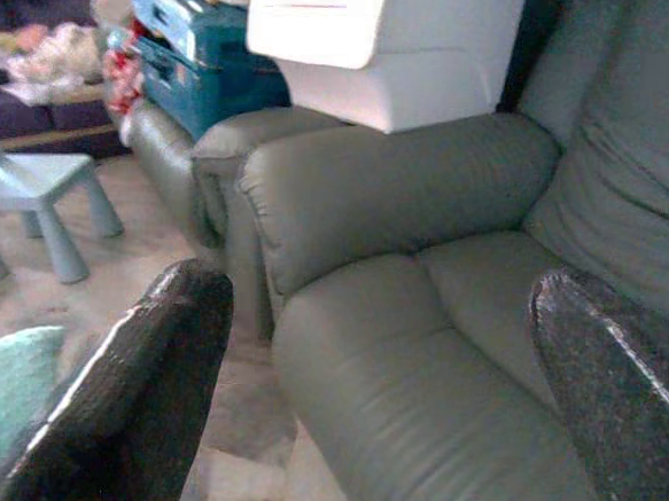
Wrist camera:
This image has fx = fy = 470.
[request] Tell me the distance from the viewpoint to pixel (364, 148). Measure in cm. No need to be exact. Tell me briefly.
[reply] It's roughly 69 cm from the lens.
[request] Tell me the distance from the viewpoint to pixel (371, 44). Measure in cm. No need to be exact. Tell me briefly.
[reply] It's roughly 61 cm from the lens.
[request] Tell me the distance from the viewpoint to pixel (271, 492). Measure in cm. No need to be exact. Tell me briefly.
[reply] It's roughly 83 cm from the lens.
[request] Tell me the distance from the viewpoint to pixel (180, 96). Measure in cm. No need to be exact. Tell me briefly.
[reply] It's roughly 100 cm from the lens.
